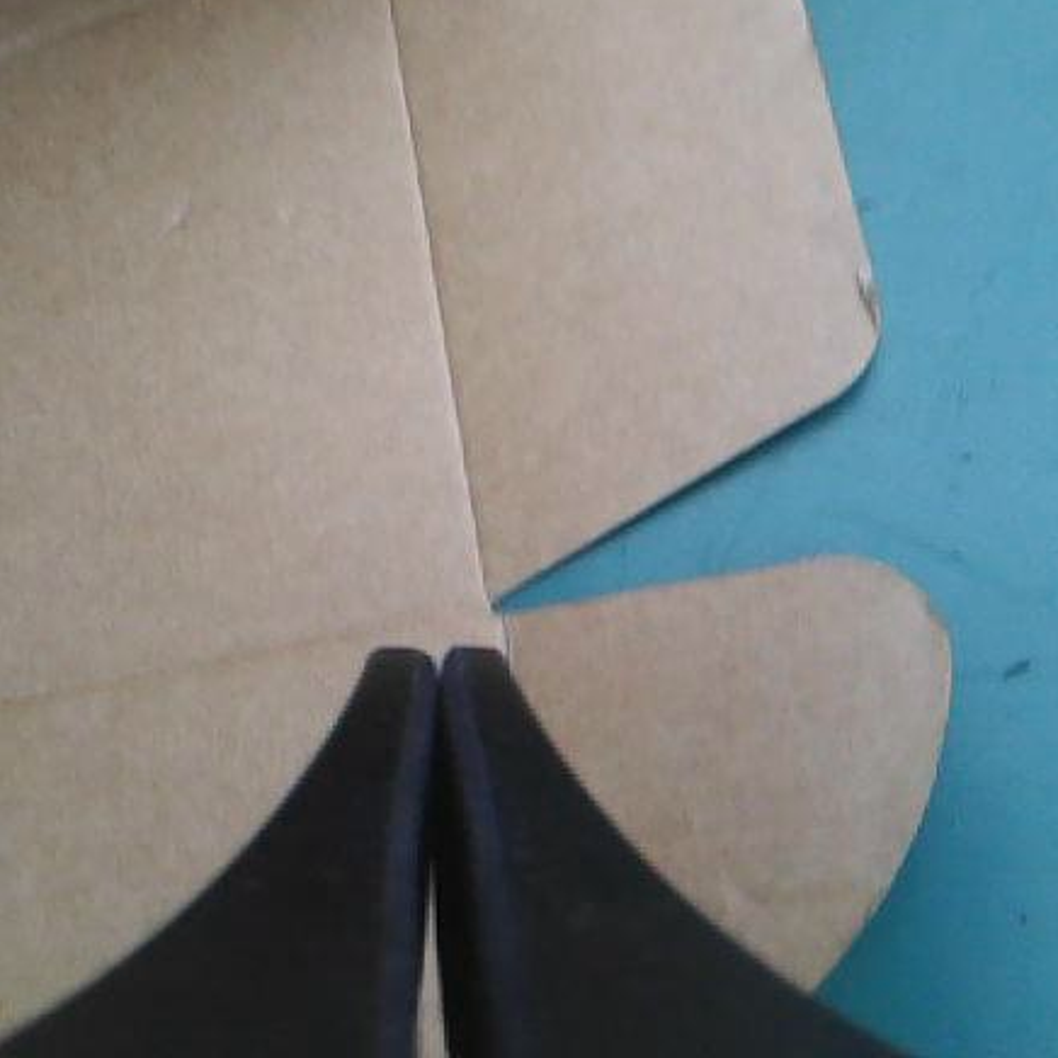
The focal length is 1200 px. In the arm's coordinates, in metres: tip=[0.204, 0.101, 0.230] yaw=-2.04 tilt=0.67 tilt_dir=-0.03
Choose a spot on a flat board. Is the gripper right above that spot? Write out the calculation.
Flat board: pixel (13, 379)
Going straight down, the gripper lands at: (637, 724)
Gap right in the picture ~ -0.162 m
Gap up in the picture ~ 0.086 m
Picture right, in the arm's axes = (cos(yaw), sin(yaw)) = (cos(-2.04), sin(-2.04)) = (-0.452, -0.892)
Picture up, in the arm's axes = (-sin(yaw), cos(yaw)) = (0.892, -0.452)
Move = gap right * picture right + gap up * picture up = -0.162 * (-0.452, -0.892) + 0.086 * (0.892, -0.452) = (0.150, 0.106) m
New position = tip + move = (0.204, 0.101) + (0.150, 0.106) = (0.354, 0.207) m
Distance to move = sqrt(0.150**2 + 0.106**2) = 0.184 m
Lined up (within 0.02 m)? 0.184 >= 0.02, so no
